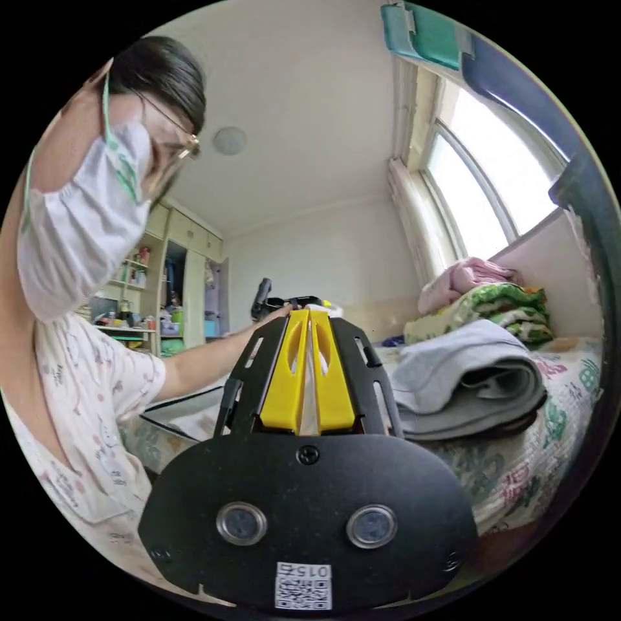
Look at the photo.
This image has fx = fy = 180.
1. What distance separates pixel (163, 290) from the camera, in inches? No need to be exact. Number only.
110
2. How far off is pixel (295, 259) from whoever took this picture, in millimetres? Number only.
3484
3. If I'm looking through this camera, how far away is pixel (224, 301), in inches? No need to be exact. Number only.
153
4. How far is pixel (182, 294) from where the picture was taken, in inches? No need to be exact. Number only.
122
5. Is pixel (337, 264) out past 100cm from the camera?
Yep.
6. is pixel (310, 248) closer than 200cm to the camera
Nope.
